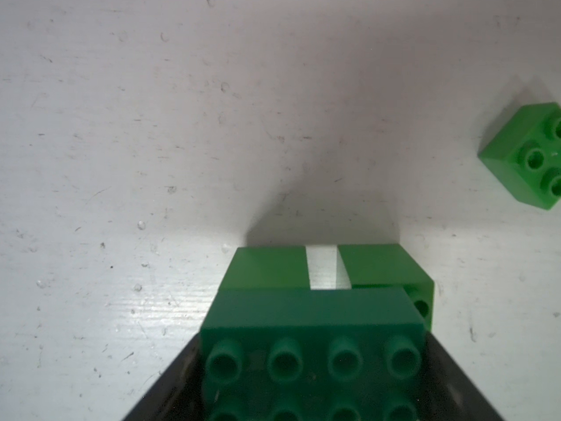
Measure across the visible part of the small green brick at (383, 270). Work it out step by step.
Actual size ~ 4.6 cm
Endpoints: (338, 246), (433, 297)
Size in pixels = sqrt((433 - 338)**2 + (297 - 246)**2) = 108 px
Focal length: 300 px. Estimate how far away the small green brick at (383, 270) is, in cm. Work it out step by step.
Distance from the camera = focal length * actual size / size in pixels = 300 * 4.6 / 108 = 12.8 cm
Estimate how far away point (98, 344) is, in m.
0.144
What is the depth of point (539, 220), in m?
0.152
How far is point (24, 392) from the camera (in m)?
0.145
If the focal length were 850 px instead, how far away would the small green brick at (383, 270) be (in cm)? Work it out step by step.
Distance from the camera = focal length * actual size / size in pixels = 850 * 4.6 / 108 = 36.2 cm
